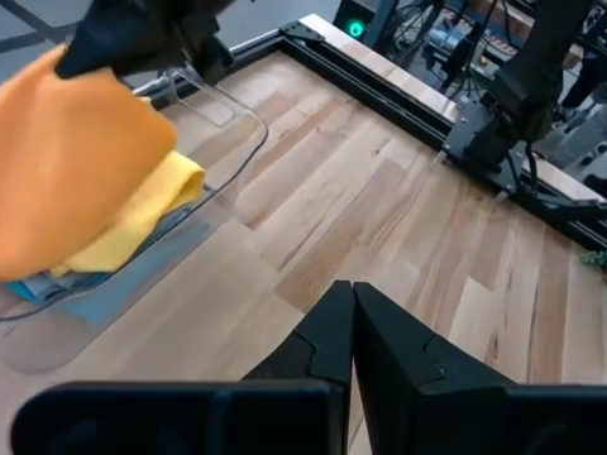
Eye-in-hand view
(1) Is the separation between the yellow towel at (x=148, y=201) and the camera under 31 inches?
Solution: Yes
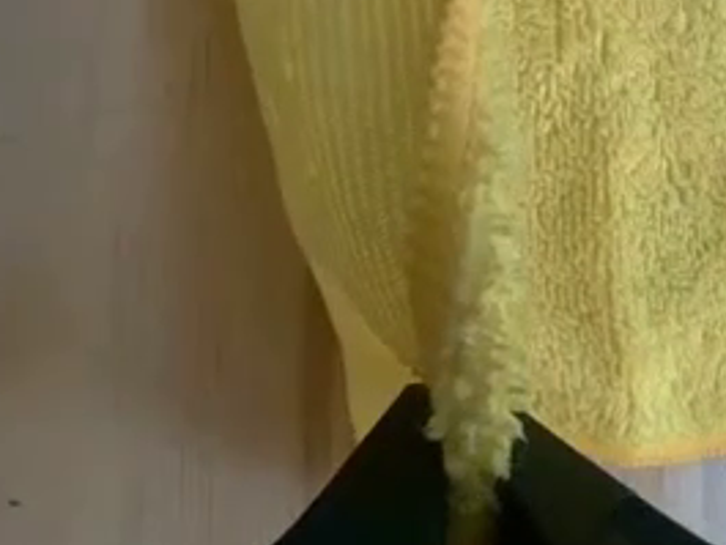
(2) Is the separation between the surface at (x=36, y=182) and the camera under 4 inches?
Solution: No
